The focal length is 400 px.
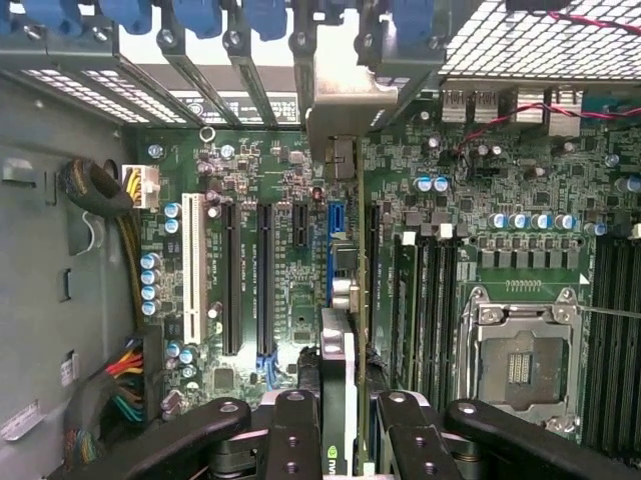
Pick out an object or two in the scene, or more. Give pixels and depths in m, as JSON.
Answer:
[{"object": "empty processor socket", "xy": [520, 360], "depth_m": 0.242}]

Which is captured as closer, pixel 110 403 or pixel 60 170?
pixel 60 170

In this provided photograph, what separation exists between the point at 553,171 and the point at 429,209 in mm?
79

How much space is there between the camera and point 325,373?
129 millimetres

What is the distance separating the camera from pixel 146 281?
22.6cm

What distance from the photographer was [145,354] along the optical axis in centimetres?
21.6

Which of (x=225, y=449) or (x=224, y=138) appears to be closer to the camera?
(x=225, y=449)

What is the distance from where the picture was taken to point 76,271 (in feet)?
0.603

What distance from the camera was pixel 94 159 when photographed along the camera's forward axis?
0.196m

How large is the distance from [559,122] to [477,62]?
0.063m

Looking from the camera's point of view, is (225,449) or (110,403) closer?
(225,449)

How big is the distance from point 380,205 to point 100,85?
5.72 inches

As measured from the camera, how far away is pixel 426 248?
9.09 inches

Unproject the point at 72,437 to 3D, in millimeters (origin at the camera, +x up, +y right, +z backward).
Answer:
(-85, -108, -171)

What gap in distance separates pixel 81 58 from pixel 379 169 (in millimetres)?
156

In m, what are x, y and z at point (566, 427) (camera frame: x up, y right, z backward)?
(-0.115, 0.155, -0.245)

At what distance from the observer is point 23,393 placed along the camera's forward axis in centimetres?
15.0

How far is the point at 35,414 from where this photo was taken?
0.515 feet
